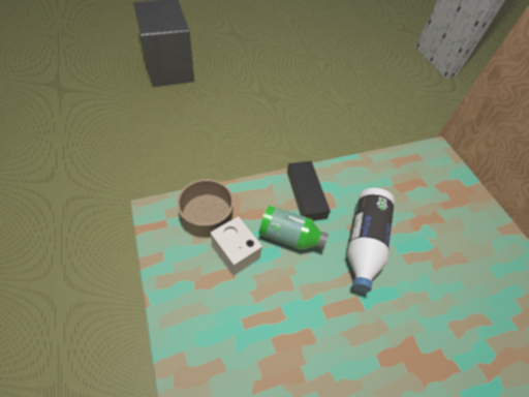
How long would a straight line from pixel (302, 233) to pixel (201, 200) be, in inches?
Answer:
around 8.5 inches
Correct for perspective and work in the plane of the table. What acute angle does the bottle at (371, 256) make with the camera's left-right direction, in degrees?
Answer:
around 72 degrees
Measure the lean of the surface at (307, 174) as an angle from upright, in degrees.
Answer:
around 90 degrees
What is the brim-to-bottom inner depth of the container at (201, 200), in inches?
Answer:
around 1.8 inches
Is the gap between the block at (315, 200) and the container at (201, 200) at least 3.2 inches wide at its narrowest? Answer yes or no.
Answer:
yes
